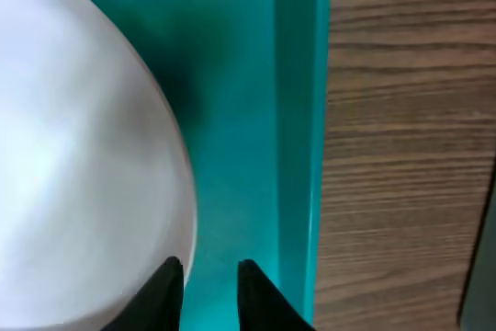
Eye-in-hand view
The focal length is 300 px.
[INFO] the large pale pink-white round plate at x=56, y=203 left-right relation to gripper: Left.
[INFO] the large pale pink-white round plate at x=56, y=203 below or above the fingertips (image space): Above.
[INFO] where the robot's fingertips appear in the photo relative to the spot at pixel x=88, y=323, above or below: Above.
